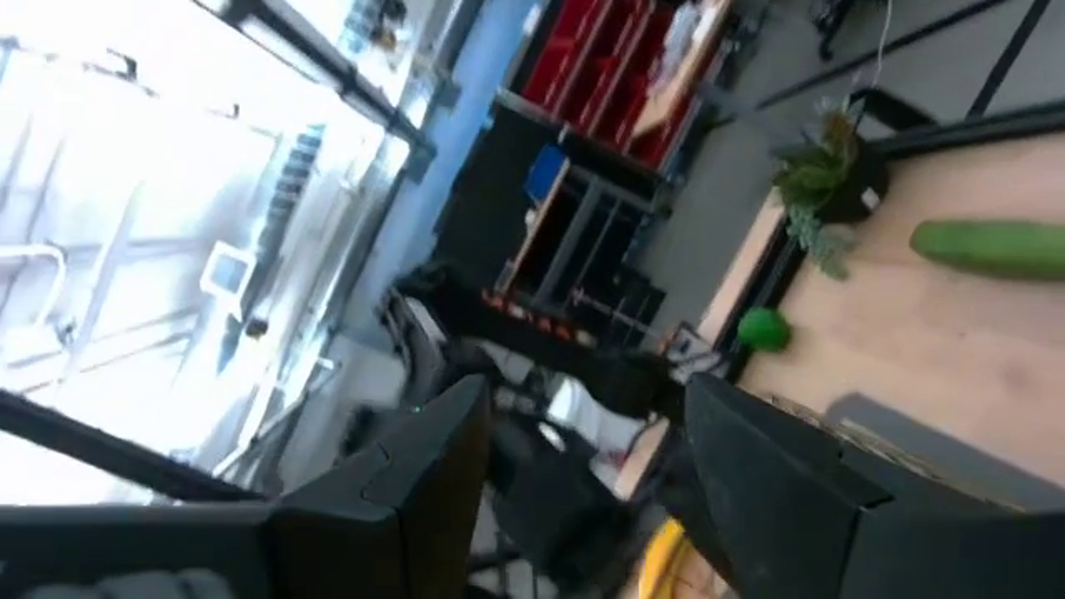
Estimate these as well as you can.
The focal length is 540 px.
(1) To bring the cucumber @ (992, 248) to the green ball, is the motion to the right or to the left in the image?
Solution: left
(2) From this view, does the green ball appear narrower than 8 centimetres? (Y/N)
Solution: Y
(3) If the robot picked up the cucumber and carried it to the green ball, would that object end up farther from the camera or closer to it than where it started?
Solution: farther
